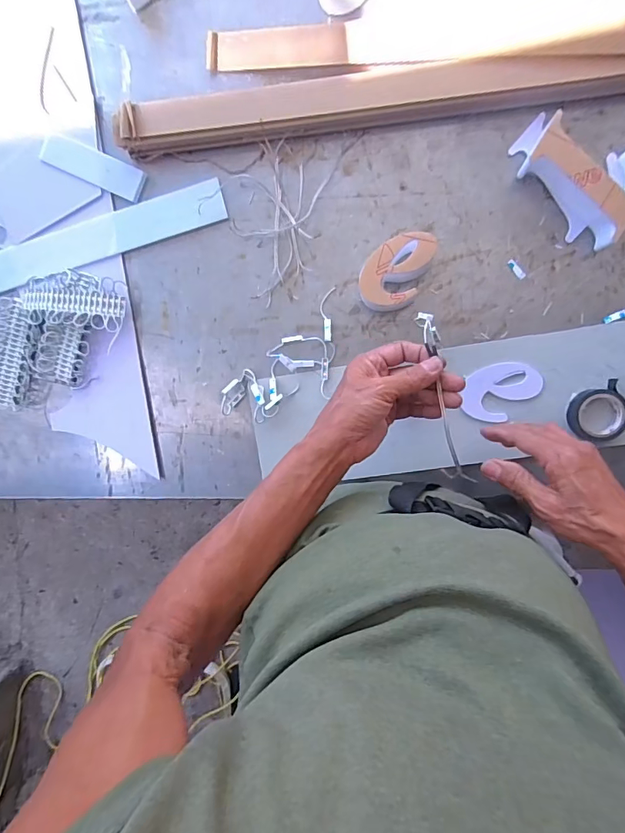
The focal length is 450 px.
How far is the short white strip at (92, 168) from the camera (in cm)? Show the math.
Opposite edges: (42, 143), (142, 188)
Actual span: about 13.5 cm
Apparent span = sqrt((142 - 42)^2 + (188 - 143)^2) = 110 px
Depth = focal length * actual span / apparent span = 450 * 13.5 / 110 = 55.2 cm
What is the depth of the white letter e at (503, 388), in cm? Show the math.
Opposite edges: (462, 391), (541, 391)
Actual span: about 9.1 cm
Apparent span = 541 - 462 = 79 px
Depth = focal length * actual span / apparent span = 450 * 9.1 / 79 = 51.8 cm
